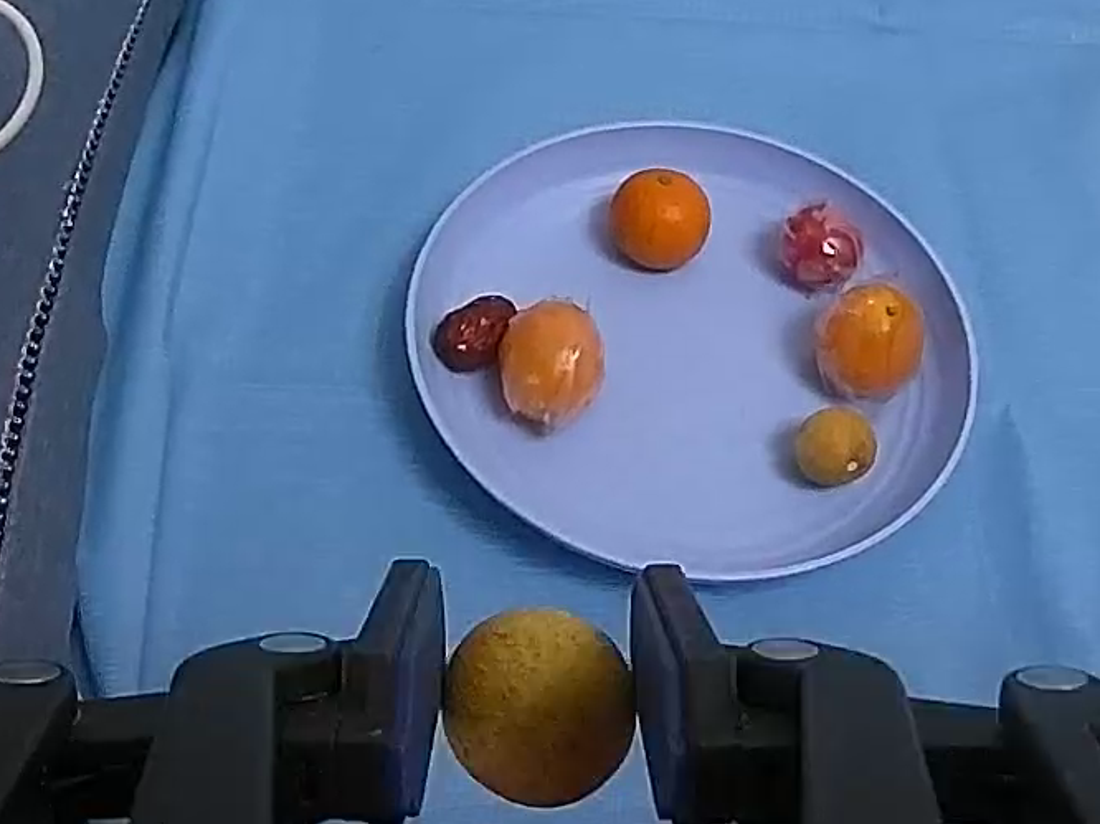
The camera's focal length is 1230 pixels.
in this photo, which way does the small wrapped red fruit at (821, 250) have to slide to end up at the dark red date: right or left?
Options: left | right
left
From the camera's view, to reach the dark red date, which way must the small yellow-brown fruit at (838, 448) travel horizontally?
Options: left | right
left
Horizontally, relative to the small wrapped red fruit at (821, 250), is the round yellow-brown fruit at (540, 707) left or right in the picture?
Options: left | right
left
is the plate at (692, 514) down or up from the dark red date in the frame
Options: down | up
down
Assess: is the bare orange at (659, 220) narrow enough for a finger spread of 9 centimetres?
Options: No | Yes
Yes
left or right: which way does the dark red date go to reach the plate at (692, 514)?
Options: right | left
right
